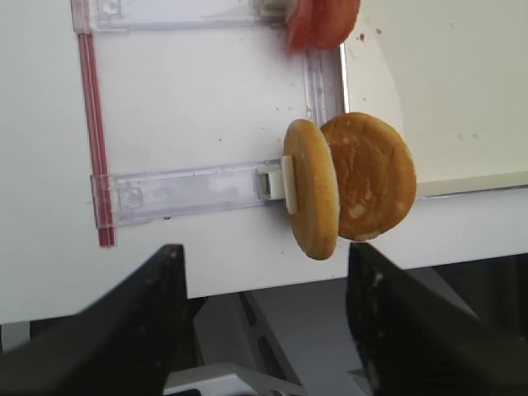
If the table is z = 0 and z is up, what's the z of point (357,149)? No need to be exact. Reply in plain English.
Point (357,149) is 60 mm above the table.
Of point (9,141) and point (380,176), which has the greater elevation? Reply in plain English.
Of point (9,141) and point (380,176), point (380,176) is higher.
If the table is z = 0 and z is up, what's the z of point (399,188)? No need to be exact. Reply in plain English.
Relative to the table, the height of point (399,188) is 82 mm.
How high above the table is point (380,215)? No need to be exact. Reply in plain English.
Point (380,215) is 71 mm above the table.
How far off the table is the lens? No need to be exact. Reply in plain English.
The lens's height over the table is 313 mm.
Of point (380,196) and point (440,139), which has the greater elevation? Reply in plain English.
Of point (380,196) and point (440,139), point (380,196) is higher.
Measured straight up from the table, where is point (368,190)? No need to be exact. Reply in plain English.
Relative to the table, the height of point (368,190) is 65 mm.
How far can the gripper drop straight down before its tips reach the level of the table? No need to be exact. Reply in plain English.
The fingertips are 195 mm off the table.
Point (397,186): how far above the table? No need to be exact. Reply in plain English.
Point (397,186) is 82 mm above the table.
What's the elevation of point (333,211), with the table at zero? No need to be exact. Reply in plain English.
Point (333,211) is 97 mm above the table.
